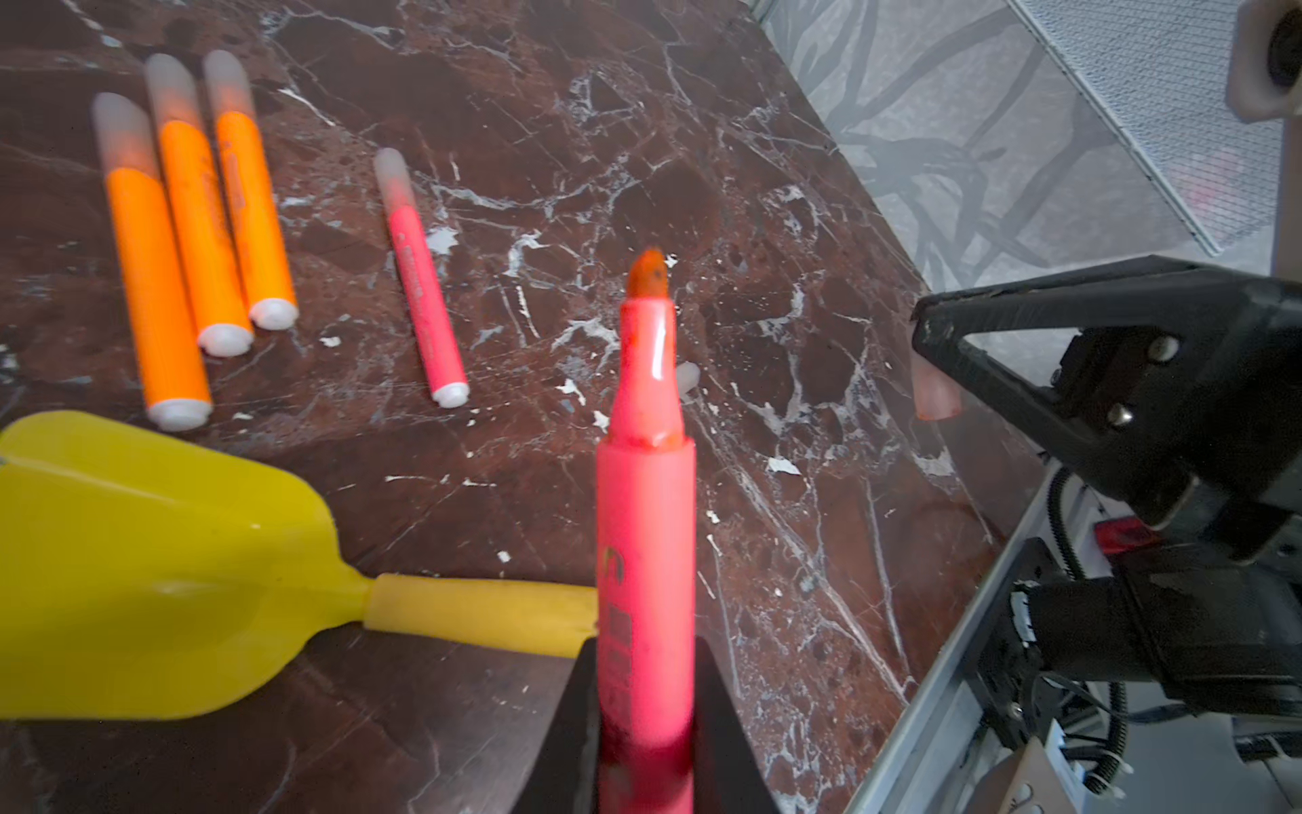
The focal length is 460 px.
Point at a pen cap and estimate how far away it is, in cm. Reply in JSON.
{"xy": [124, 133], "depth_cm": 17.6}
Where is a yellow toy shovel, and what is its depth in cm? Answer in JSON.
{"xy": [173, 572], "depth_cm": 13.9}
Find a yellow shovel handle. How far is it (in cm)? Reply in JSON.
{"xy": [526, 617], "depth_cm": 16.6}
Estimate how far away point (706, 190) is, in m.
0.398
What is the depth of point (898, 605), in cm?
30.6
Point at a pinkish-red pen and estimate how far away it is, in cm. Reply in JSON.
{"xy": [441, 357], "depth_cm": 20.4}
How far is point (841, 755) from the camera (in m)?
0.239
